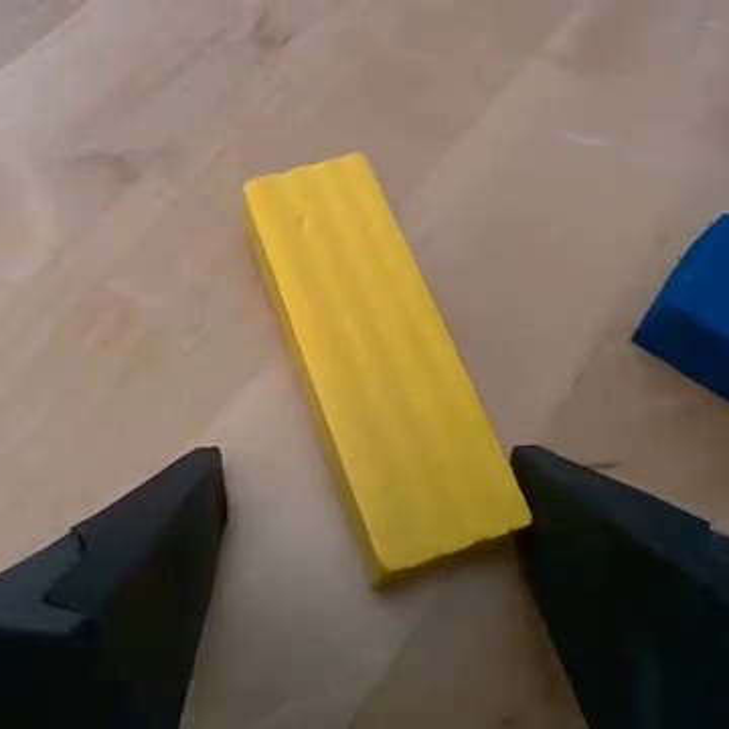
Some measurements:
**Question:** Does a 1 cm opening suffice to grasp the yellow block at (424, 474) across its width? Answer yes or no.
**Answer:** no

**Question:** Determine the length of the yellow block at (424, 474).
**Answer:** 7.0 cm

